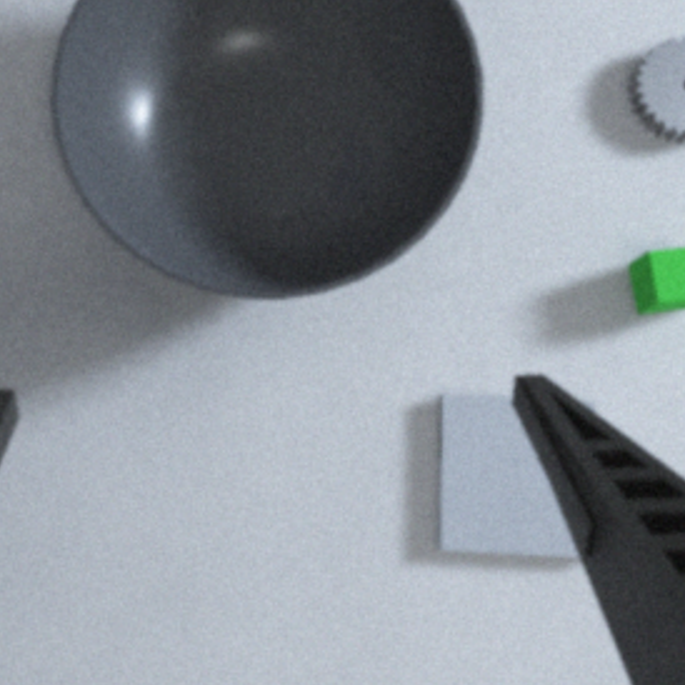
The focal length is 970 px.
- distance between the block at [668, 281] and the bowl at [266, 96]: 21.0cm
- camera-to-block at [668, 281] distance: 45.6cm
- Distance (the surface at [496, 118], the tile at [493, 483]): 18.1cm
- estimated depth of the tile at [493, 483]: 45.0cm
